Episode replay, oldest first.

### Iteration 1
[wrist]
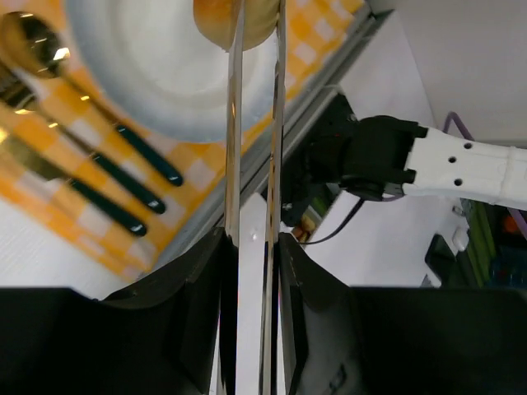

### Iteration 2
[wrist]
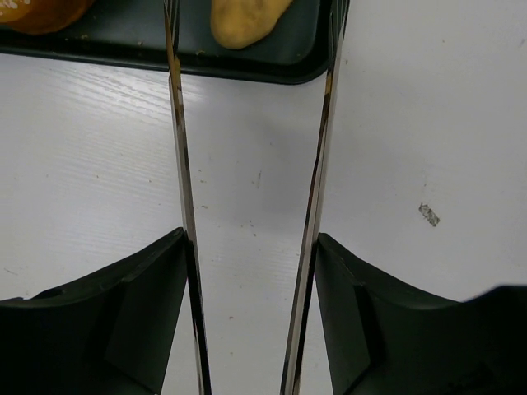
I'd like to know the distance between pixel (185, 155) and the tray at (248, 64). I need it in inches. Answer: 3.5
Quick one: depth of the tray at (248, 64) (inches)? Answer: 9.6
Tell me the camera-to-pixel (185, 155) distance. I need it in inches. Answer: 10.6
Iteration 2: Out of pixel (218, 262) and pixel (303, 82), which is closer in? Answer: pixel (303, 82)
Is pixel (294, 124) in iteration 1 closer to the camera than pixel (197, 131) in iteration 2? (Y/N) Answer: N
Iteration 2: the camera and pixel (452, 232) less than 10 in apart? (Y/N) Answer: N
